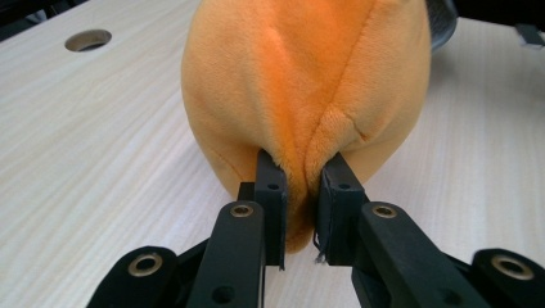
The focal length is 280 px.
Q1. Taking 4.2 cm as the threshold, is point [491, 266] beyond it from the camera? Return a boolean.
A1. True

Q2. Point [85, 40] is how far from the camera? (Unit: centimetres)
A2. 32.6 cm.

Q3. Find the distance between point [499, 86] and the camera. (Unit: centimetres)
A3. 26.9 cm.

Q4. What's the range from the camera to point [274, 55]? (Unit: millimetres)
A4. 83 mm.

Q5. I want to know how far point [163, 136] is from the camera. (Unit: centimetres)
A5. 22.4 cm.

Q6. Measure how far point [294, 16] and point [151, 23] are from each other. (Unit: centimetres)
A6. 32.8 cm.

